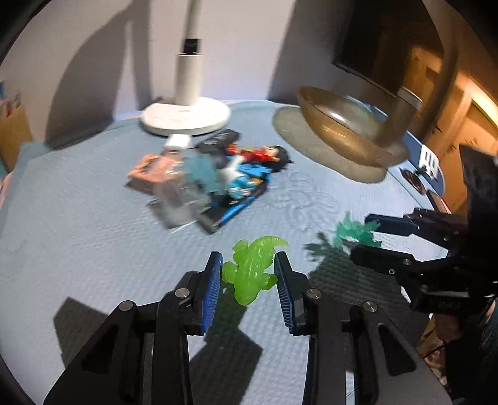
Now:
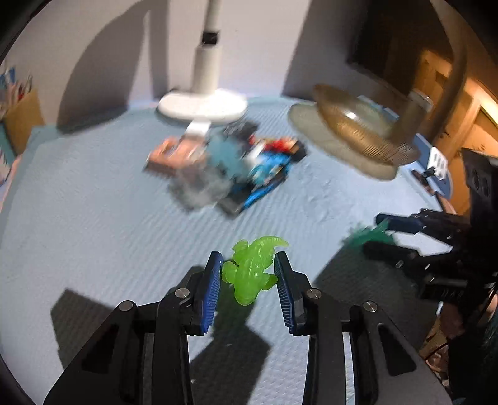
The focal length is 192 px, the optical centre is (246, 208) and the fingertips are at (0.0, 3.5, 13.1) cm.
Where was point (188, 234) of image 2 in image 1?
[170, 250]
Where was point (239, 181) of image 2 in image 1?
[219, 195]
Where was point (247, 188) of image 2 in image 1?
[226, 202]
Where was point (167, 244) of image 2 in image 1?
[151, 258]
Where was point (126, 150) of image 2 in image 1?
[110, 165]
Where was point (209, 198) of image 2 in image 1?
[189, 213]
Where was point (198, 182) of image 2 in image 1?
[178, 198]
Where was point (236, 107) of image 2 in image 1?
[219, 115]
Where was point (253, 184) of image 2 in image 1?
[232, 197]
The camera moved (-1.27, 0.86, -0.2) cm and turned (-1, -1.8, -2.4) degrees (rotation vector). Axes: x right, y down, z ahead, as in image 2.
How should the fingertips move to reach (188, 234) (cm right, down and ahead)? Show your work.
In image 1: (170, 250)
Lens distortion: too large to triangulate
Depth ≈ 15.3 cm
Right of the camera ≈ -4.8 cm
Down from the camera ≈ 2.2 cm
From the fingertips = (right, down, depth) - fingertips = (-4.8, 2.2, 15.3) - (0.0, 3.5, 13.1) = (-4.8, -1.3, 2.2) cm
Between the fingers? no
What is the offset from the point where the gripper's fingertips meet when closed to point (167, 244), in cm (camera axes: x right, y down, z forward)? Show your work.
In image 1: (151, 258)
Lens distortion: too large to triangulate
Depth ≈ 14.4 cm
Right of the camera ≈ -6.4 cm
Down from the camera ≈ 2.9 cm
From the fingertips = (right, down, depth) - fingertips = (-6.4, 2.9, 14.4) - (0.0, 3.5, 13.1) = (-6.4, -0.6, 1.3) cm
Between the fingers? no
